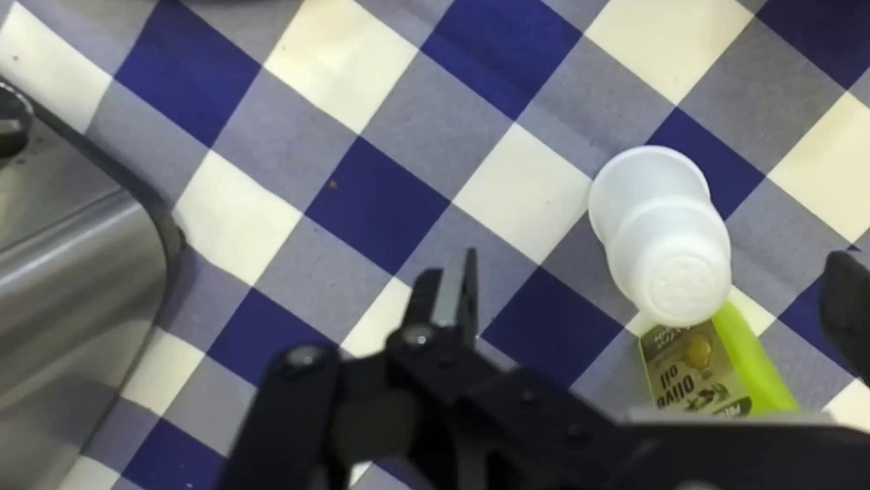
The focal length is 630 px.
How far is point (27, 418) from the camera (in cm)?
19.9
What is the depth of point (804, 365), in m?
0.259
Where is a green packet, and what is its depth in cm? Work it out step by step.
Position in the image: (712, 375)
Opposite edges: (652, 394), (766, 354)
Size in pixels = √((766 − 652)² + (394 − 354)²) = 121 px
True size ≈ 4.1 cm
Distance from the camera = focal length × true size / size in pixels = 630 × 4.1 / 121 = 21.3 cm
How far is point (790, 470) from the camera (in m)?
0.088
